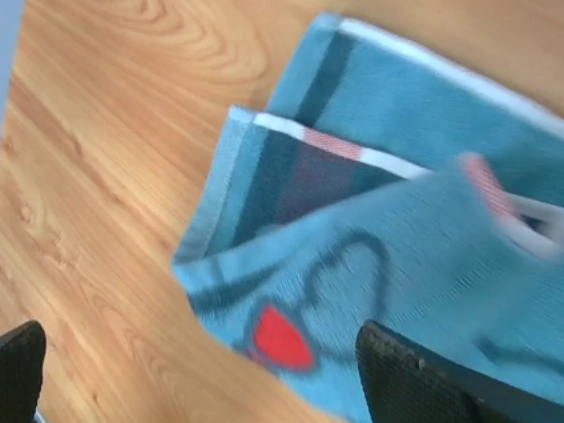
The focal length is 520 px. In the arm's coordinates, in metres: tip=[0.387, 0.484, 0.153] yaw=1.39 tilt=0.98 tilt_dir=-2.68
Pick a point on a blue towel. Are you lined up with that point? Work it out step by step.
Blue towel: pixel (322, 232)
Where the gripper would land if lowered vertically: (317, 301)
Error right in the image ≈ -0.005 m
Error up in the image ≈ 0.026 m
Image right, in the arm's axes = (cos(yaw), sin(yaw)) = (cos(1.39), sin(1.39)) = (0.180, 0.984)
Image up, in the arm's axes = (-sin(yaw), cos(yaw)) = (-0.984, 0.180)
Move = error right × image right + error up × image up = -0.005 × (0.180, 0.984) + 0.026 × (-0.984, 0.180) = (-0.026, 0.000) m
Goal = tip + move = (0.387, 0.484) + (-0.026, 0.000) = (0.361, 0.484) m
Length of the move = √((-0.026)² + 0.000²) = 0.026 m
Lined up (within 0.02 m)? 0.026 ≥ 0.02, so no
